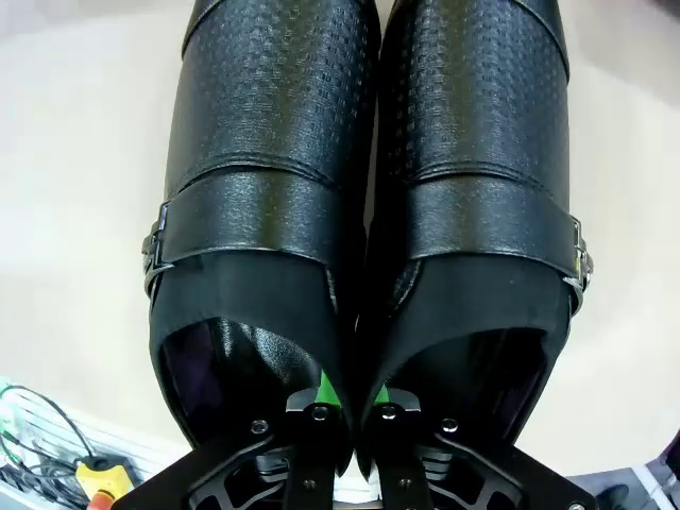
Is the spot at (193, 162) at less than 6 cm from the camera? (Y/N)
N
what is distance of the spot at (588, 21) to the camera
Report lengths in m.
0.174 m
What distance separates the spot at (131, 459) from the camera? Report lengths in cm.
46.5 cm
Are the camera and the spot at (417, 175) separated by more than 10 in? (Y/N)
N
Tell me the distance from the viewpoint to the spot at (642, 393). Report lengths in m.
0.254 m
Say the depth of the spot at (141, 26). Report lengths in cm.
18.5 cm
